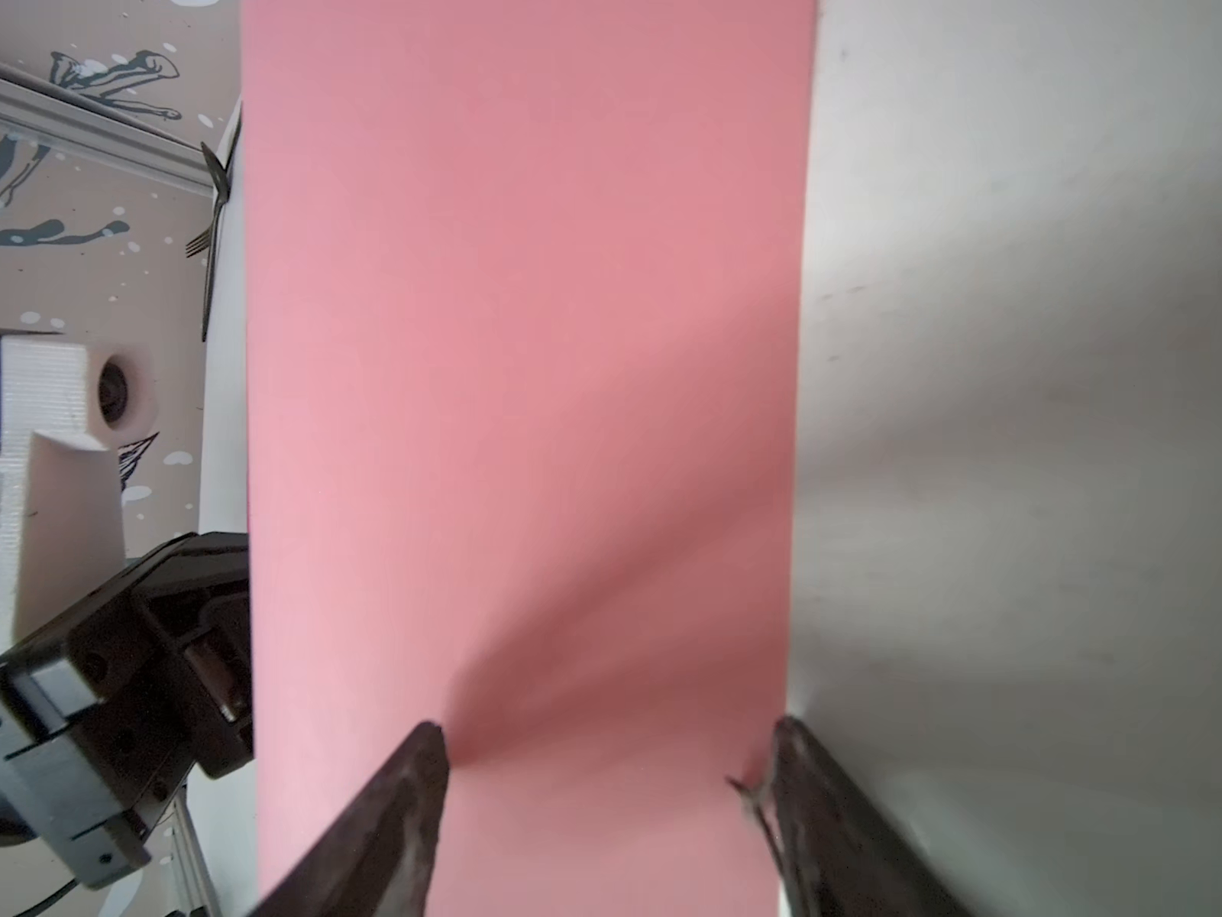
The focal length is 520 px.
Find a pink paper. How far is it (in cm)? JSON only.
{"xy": [526, 173], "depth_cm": 9.2}
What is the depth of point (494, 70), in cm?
9.2
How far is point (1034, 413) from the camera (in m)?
0.074
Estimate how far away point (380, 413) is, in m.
0.099
